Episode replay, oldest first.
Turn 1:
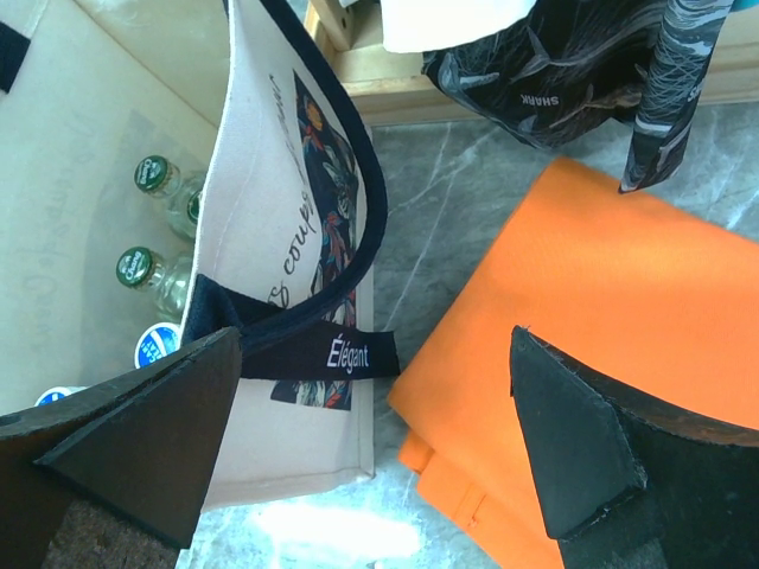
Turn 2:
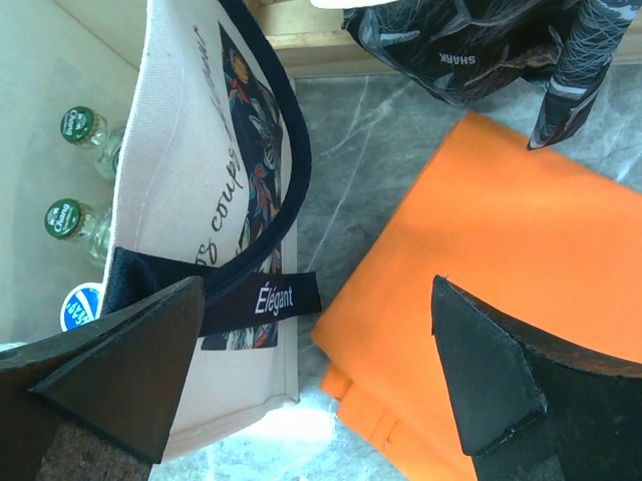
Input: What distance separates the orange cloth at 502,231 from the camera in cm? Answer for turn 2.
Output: 31.6 cm.
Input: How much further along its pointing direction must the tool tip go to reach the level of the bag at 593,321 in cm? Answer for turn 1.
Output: 11.1 cm.
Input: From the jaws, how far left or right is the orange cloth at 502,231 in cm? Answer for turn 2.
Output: Right by 14.4 cm.
